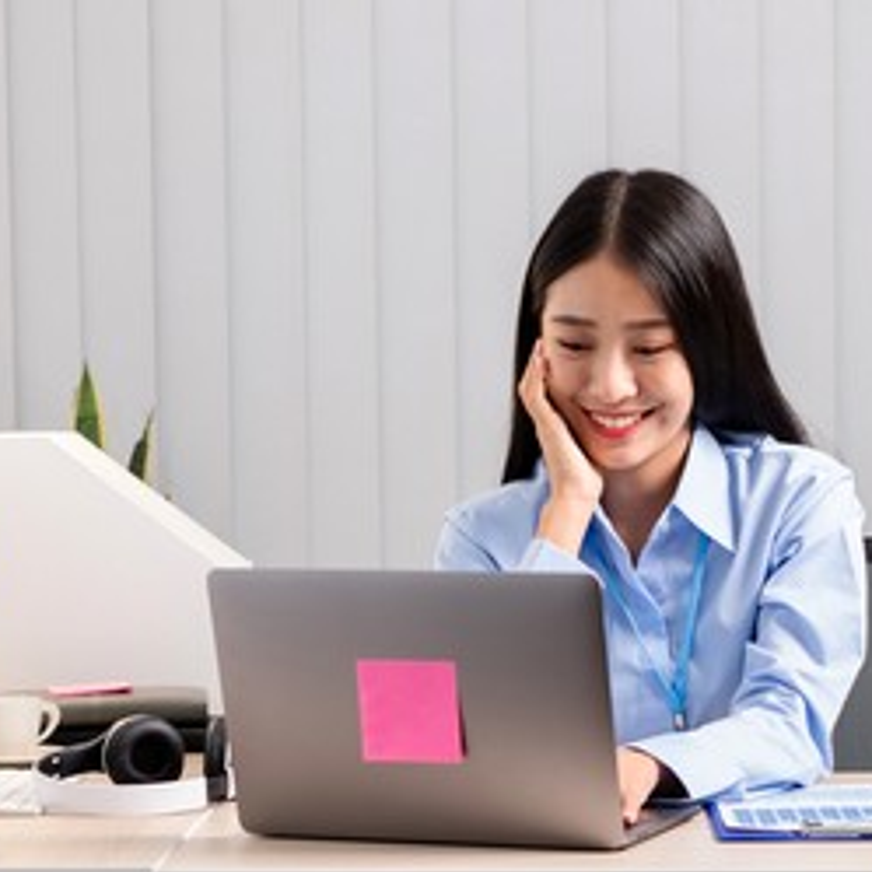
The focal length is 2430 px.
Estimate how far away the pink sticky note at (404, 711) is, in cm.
192.5
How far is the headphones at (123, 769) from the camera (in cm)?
225.8
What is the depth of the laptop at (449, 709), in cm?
193.1
